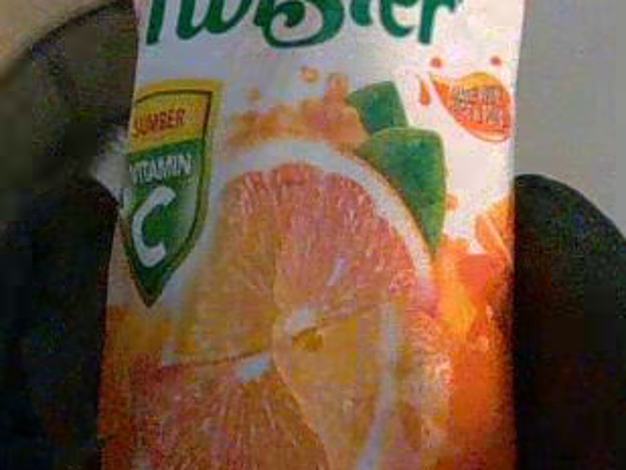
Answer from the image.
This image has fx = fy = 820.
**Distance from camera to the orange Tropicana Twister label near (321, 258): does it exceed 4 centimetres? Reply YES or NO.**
YES.

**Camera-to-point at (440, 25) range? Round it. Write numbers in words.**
Eight centimetres.

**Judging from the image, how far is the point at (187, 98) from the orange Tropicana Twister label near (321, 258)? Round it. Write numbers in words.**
Two centimetres.

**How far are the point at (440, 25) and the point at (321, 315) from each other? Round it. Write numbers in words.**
Three centimetres.

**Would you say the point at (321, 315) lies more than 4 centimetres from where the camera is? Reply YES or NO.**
YES.

